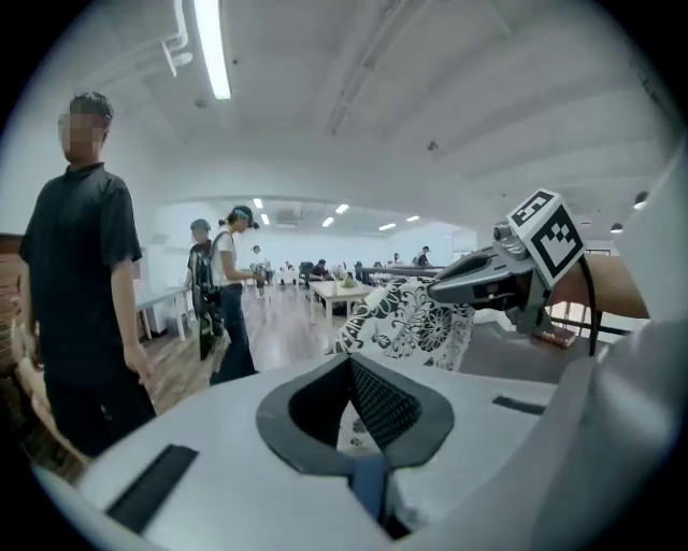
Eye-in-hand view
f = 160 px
> Is the point at (x=388, y=202) nearer than 20 feet to the camera or not?
yes
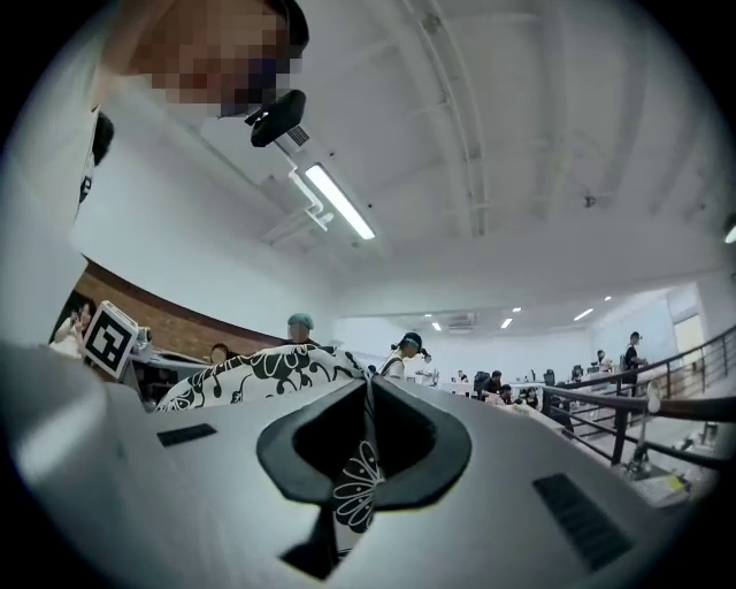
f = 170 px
> Is the point at (x=404, y=345) nearer than 3 feet to the camera or not?
no
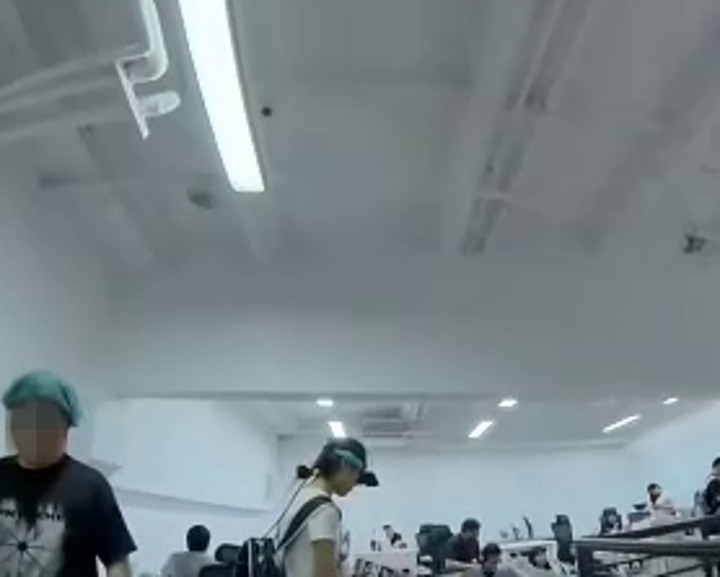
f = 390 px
> Is the point at (x=558, y=185) nearer than 4 feet to the camera or not?
no
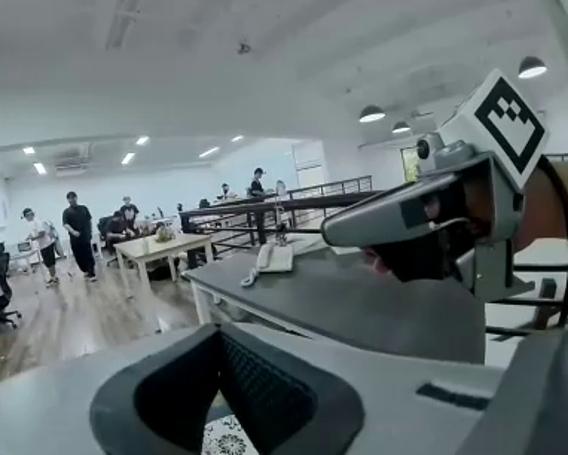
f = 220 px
> Is the point at (x=229, y=164) nearer than 10 feet to the camera or not?
no
